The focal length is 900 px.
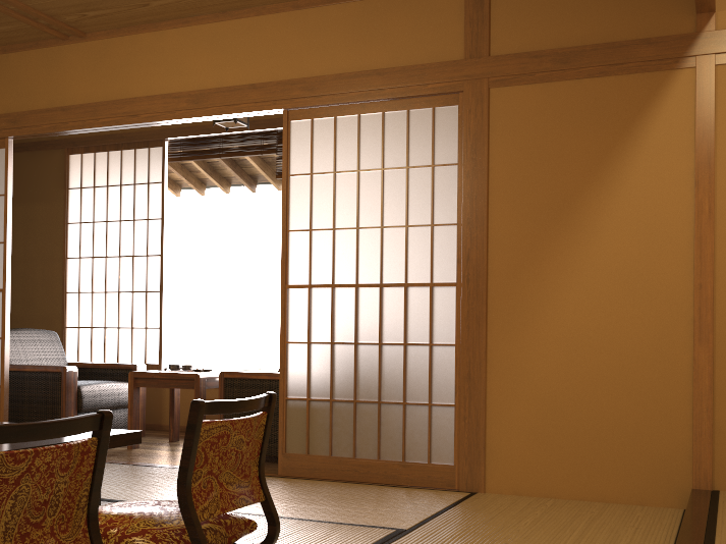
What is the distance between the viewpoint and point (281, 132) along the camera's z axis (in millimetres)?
6805

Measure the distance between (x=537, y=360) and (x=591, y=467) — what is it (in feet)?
1.78

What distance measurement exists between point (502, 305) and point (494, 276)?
5.6 inches

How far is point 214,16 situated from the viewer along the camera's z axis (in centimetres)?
502

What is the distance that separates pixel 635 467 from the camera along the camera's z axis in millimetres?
4023

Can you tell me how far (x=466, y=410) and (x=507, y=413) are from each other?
0.20 meters

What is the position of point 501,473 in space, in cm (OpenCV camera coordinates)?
(66, 95, 424)

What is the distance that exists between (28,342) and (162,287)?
45.2 inches

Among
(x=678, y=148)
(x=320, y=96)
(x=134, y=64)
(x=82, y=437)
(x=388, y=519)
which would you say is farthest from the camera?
(x=134, y=64)

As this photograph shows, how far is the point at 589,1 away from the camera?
4.26 meters

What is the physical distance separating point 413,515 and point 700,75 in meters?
2.28

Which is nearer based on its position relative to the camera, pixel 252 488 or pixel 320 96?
pixel 252 488

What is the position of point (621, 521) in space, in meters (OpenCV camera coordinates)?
(1.05, 1.01, 3.64)

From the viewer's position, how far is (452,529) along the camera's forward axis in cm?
342

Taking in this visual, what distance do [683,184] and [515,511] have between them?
5.29 ft

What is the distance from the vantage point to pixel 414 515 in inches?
145

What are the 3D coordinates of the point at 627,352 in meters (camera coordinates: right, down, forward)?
(1.19, 0.37, 4.08)

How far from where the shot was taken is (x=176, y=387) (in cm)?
563

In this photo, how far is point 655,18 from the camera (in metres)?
4.15

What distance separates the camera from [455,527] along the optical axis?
346 cm

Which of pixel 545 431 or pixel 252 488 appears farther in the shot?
pixel 545 431

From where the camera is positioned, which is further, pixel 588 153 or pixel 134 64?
pixel 134 64

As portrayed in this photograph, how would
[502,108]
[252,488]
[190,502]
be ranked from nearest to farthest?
[190,502], [252,488], [502,108]
